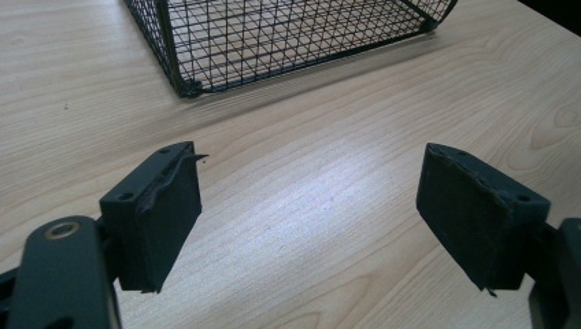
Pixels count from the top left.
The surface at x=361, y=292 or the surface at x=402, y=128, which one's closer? the surface at x=361, y=292
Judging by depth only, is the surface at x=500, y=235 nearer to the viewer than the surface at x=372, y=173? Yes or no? yes
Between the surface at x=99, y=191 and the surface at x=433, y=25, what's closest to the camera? the surface at x=99, y=191
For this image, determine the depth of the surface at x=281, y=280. ~0.171 m
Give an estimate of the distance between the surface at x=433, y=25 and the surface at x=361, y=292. ~0.330 m
